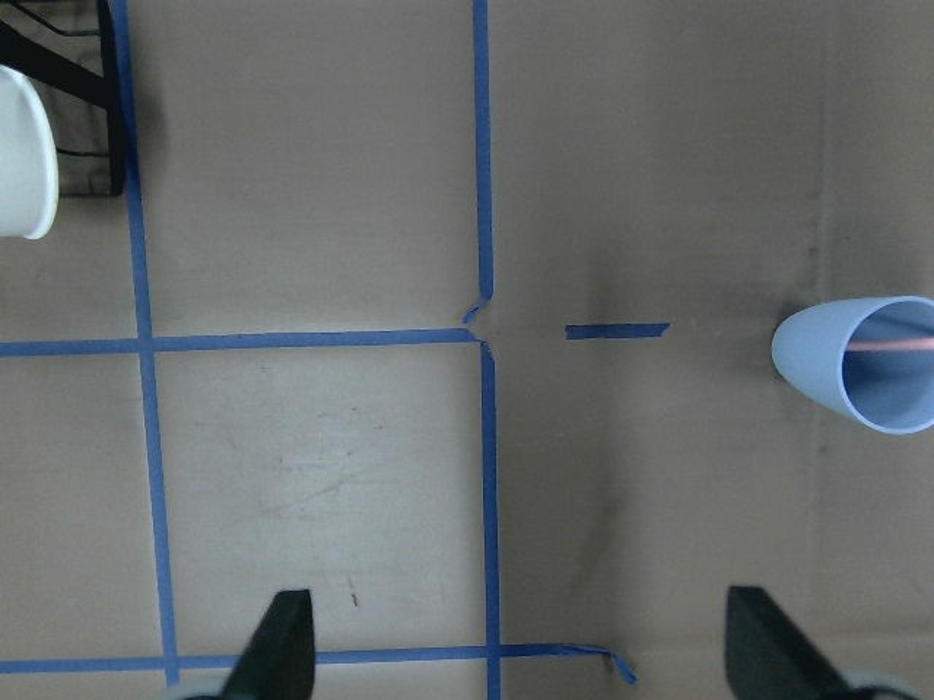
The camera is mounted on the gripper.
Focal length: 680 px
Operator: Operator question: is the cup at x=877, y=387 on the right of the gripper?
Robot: Yes.
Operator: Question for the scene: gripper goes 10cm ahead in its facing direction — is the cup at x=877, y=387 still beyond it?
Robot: Yes.
